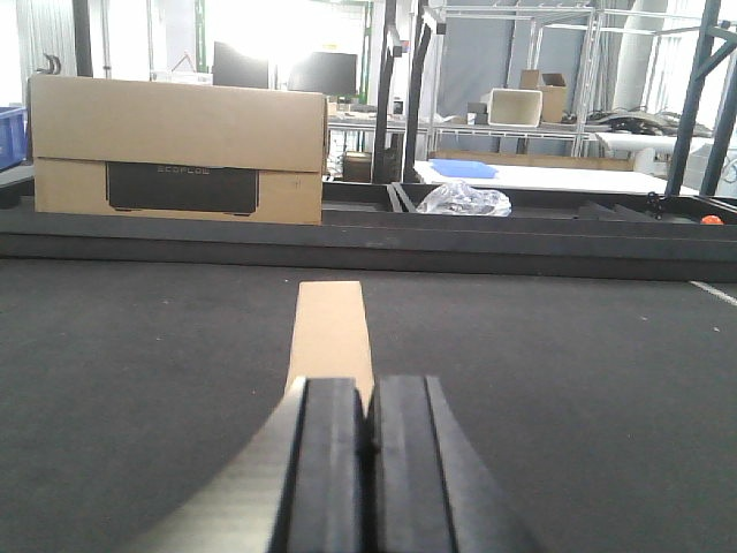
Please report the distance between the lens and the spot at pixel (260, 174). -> about 959 mm
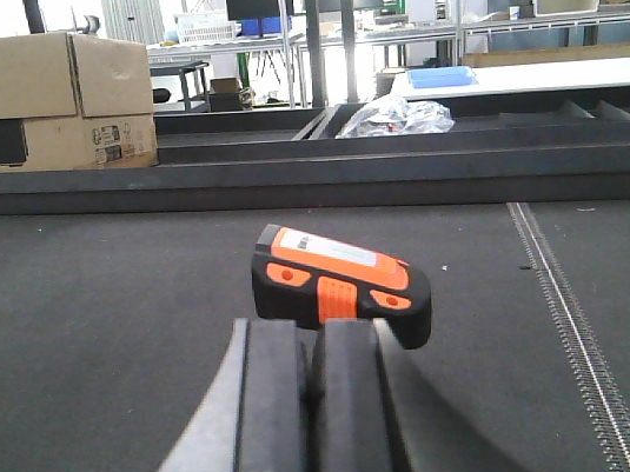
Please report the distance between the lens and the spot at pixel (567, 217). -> about 770 mm
